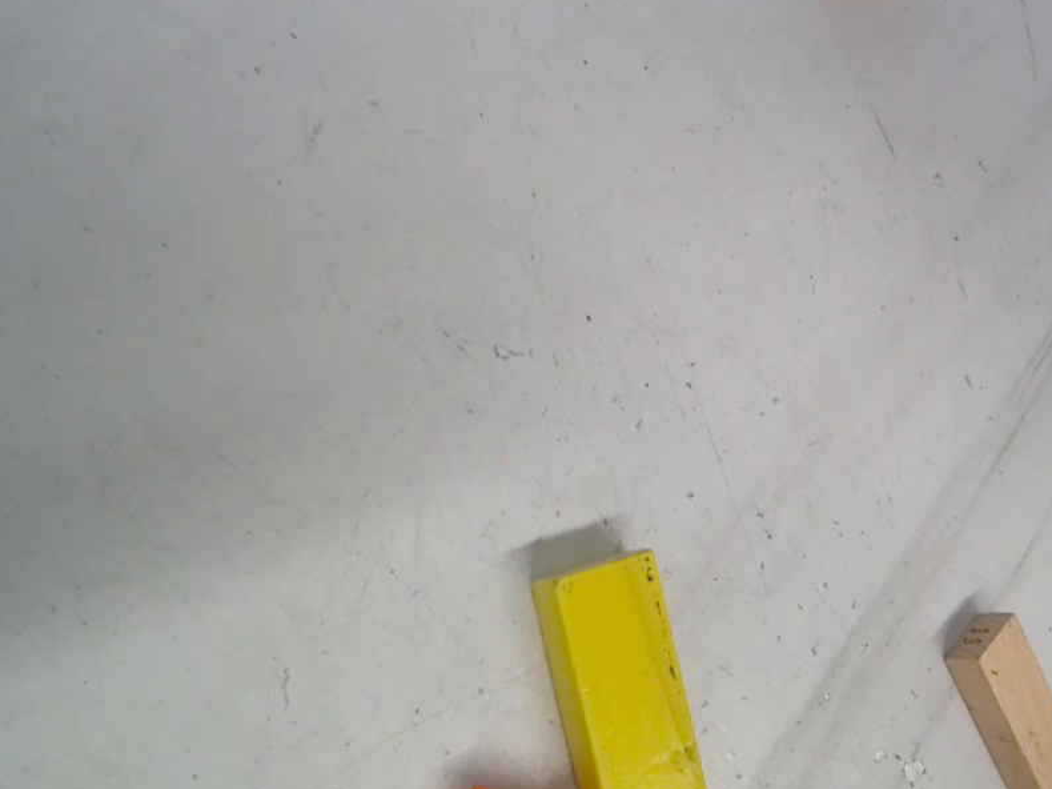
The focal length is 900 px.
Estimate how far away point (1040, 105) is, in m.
0.364
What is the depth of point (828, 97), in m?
0.297
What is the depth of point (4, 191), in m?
0.169
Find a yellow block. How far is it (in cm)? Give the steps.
Pixel: (630, 760)
Endpoints: (576, 776), (697, 749)
Size in pixels = √((697 − 576)² + (776 − 749)²) = 124 px
True size ≈ 3.1 cm
Depth = focal length × true size ÷ size in pixels = 900 × 3.1 ÷ 124 = 22.5 cm
